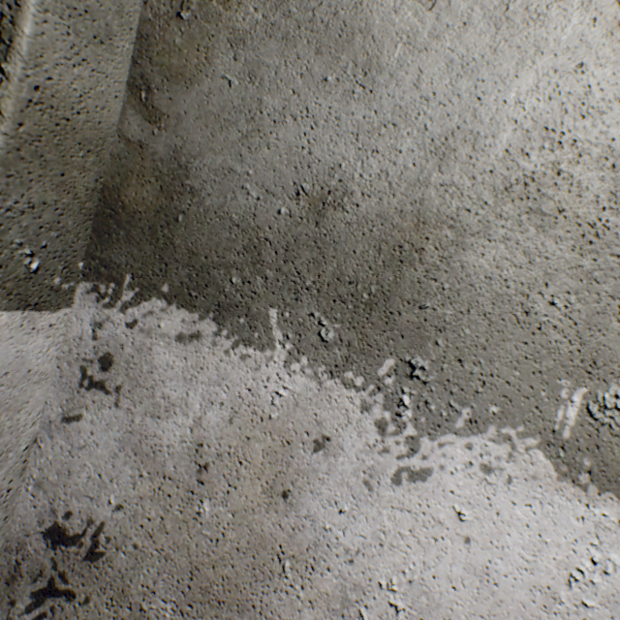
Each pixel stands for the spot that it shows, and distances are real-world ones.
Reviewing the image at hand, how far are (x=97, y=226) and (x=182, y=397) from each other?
0.43 metres

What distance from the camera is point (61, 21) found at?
530 mm

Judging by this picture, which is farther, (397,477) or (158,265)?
(158,265)

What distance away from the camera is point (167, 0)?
2.24 feet

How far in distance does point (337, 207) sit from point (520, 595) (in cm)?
87

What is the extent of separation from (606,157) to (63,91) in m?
1.06

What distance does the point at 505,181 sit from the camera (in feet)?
2.12

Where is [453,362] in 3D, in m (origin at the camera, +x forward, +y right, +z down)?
(0.65, 0.30, 0.11)

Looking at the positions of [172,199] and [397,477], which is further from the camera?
[172,199]

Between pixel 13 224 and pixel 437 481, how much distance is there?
93cm

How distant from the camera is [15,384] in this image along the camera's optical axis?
0.61m

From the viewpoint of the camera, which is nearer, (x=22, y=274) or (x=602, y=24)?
(x=22, y=274)

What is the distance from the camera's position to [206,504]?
2.16 feet

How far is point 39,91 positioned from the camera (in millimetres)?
521

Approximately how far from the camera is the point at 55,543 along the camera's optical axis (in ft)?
2.19

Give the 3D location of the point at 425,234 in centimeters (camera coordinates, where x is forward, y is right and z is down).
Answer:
(66, 24, -16)

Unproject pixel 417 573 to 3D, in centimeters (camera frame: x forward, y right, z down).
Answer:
(63, 22, 53)

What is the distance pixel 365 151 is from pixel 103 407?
797 millimetres

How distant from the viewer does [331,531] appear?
0.64m

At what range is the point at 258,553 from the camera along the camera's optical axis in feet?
2.12

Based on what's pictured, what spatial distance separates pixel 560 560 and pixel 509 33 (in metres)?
1.07
